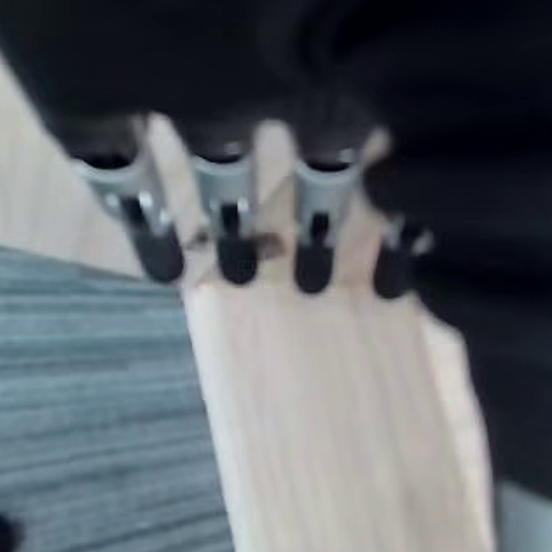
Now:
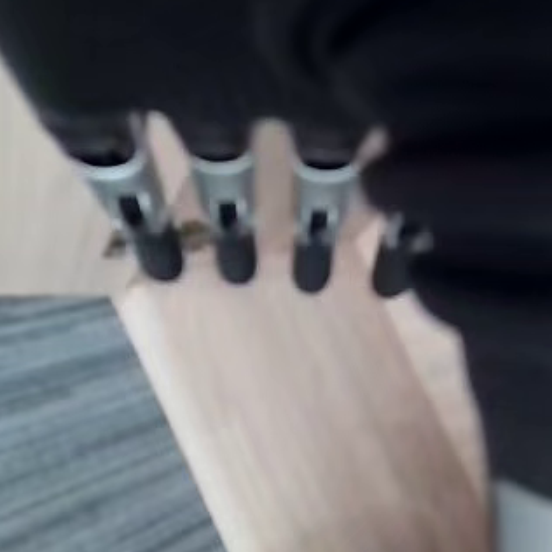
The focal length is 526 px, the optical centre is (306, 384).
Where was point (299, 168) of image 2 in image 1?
on the gripper
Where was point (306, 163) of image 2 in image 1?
on the gripper
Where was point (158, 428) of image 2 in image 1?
[196, 416]
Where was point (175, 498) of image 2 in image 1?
[197, 484]
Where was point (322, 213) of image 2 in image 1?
on the gripper
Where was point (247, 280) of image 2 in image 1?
on the gripper
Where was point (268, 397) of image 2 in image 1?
[303, 408]
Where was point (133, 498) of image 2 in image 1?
[160, 475]
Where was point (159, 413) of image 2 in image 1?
[200, 402]
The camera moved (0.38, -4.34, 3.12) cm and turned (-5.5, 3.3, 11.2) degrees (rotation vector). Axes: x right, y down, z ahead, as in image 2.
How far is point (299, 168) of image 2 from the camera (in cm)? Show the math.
Match in image 1: it moves with the camera, so can't triangulate
Estimated depth ≈ 10.6 cm
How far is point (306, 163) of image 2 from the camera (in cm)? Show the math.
Match in image 1: it moves with the camera, so can't triangulate
Estimated depth ≈ 10.3 cm
